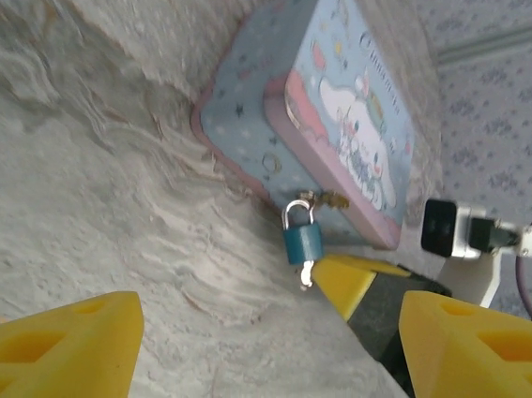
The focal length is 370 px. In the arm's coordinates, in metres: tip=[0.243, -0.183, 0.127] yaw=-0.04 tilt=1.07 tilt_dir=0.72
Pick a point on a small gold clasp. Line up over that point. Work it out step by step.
Small gold clasp: at (330, 199)
Where the gripper would land: (62, 285)
Error right in the picture ~ 0.127 m
Error up in the picture ~ 0.046 m
Picture right, in the arm's axes = (cos(yaw), sin(yaw)) = (cos(-0.04), sin(-0.04)) = (0.999, -0.040)
Picture up, in the arm's axes = (-sin(yaw), cos(yaw)) = (0.040, 0.999)
Move = error right * picture right + error up * picture up = 0.127 * (0.999, -0.040) + 0.046 * (0.040, 0.999) = (0.129, 0.041) m
New position = tip + move = (0.243, -0.183) + (0.129, 0.041) = (0.372, -0.142) m
Length of the move = sqrt(0.129**2 + 0.041**2) = 0.135 m
Lined up already (within 0.02 m)? 0.135 >= 0.02, so no
